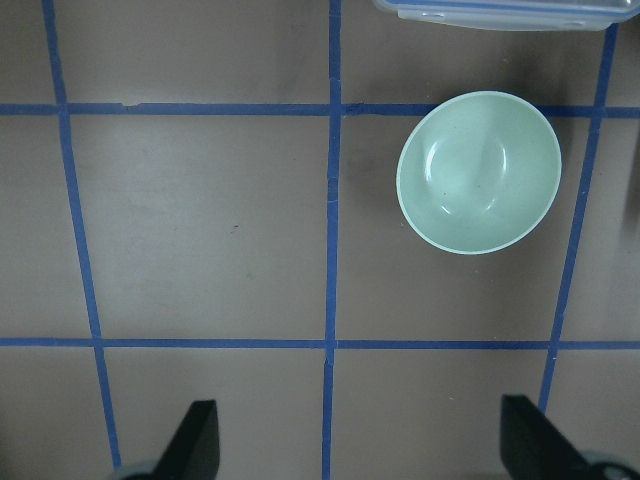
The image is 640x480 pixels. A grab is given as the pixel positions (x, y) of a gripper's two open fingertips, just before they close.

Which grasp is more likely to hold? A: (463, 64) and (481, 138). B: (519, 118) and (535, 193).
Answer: A

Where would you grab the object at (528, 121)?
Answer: [[485, 143], [520, 89]]

